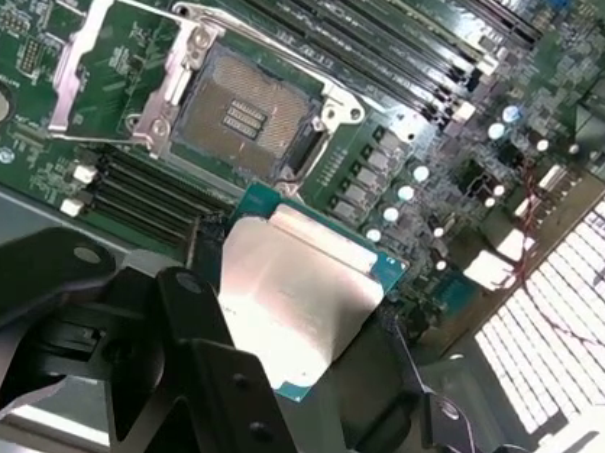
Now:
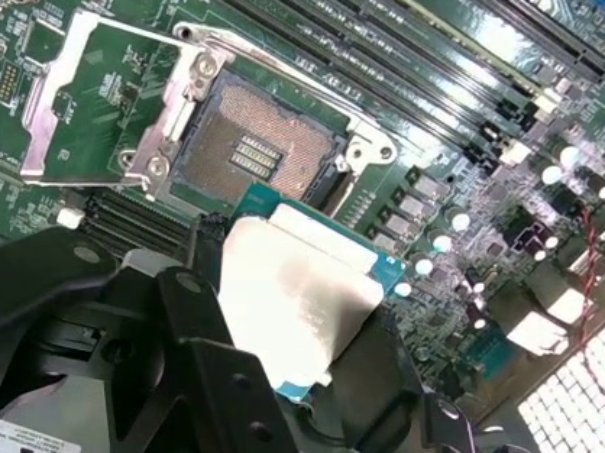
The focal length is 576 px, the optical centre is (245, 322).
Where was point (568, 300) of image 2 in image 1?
[513, 240]
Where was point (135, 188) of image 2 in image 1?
[140, 148]
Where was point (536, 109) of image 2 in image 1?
[480, 74]
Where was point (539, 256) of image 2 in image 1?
[488, 203]
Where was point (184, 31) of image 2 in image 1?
[182, 9]
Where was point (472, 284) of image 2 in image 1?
[433, 229]
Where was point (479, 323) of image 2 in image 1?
[440, 264]
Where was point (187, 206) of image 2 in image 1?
[185, 163]
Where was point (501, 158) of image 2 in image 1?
[452, 116]
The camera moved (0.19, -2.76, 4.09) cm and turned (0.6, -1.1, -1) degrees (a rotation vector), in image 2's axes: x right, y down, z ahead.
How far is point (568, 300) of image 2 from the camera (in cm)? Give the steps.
Same point in image 1: (513, 240)
Lens distortion: small
Without the rotation = (513, 240) rotated by (-0.6, 1.1, 1) degrees = (528, 250)
Parallax in y = 250 - 300 = -50 px
Pixels from centre = 250 - 322 = -72 px
Depth = (focal length * move down - pixels from centre * move ahead) / parallax = (576 * (-2.76) - (-72) * 4.09) / (-50) = (-1589.76 - (-294.48)) / (-50) = -1295.28 / (-50) = 25.9 cm
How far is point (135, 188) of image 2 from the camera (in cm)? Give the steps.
Same point in image 1: (140, 148)
Lens distortion: small
Without the rotation = (140, 148) rotated by (-0.6, 1.1, 1) degrees = (155, 153)
Parallax in y = 153 - 188 = -35 px
Pixels from centre = 153 - 322 = -169 px
Depth = (focal length * move down - pixels from centre * move ahead) / parallax = (576 * (-2.76) - (-169) * 4.09) / (-35) = (-1589.76 - (-691.21)) / (-35) = -898.55 / (-35) = 25.7 cm
